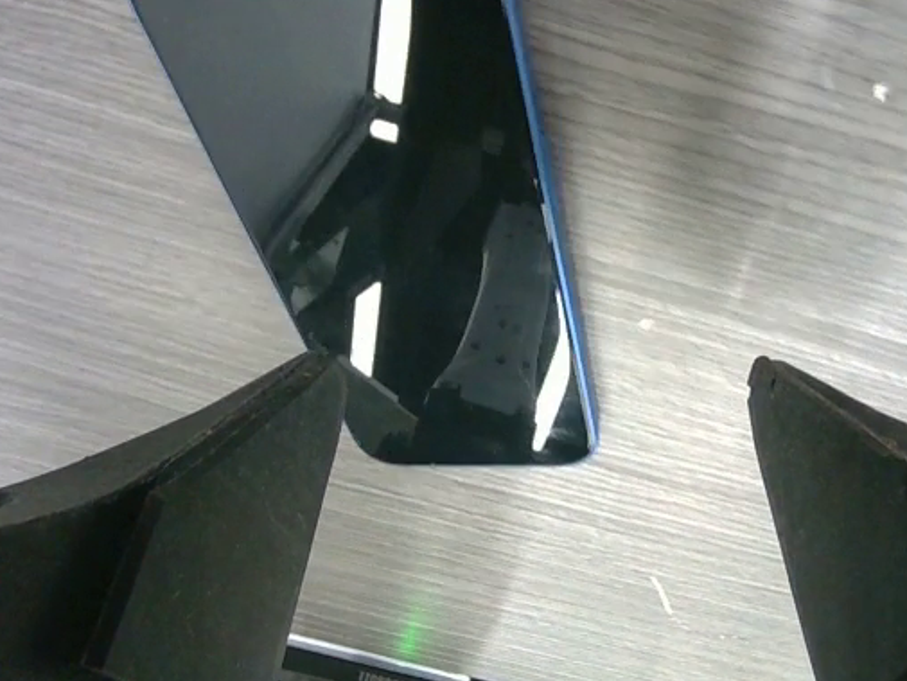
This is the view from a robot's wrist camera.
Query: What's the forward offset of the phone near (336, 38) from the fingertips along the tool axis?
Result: 0.035 meters
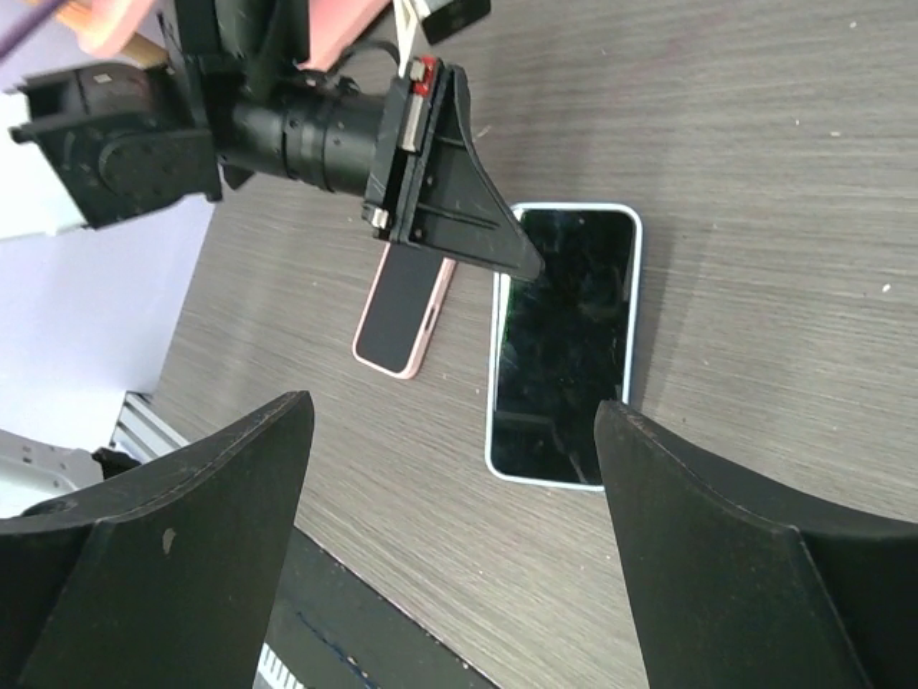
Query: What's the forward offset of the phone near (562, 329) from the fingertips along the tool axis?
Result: 0.150 meters
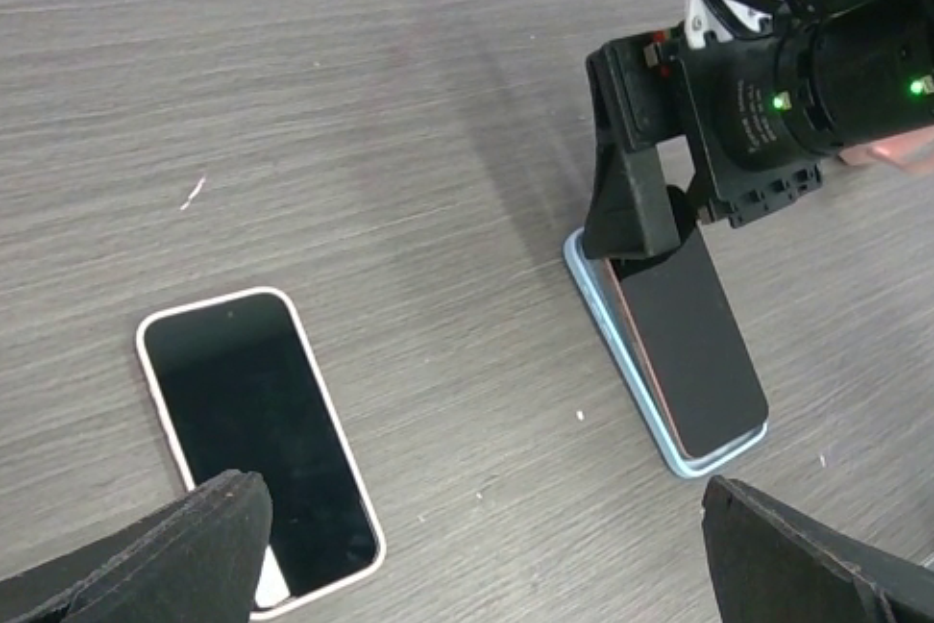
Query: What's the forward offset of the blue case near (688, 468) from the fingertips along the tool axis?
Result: 0.173 meters
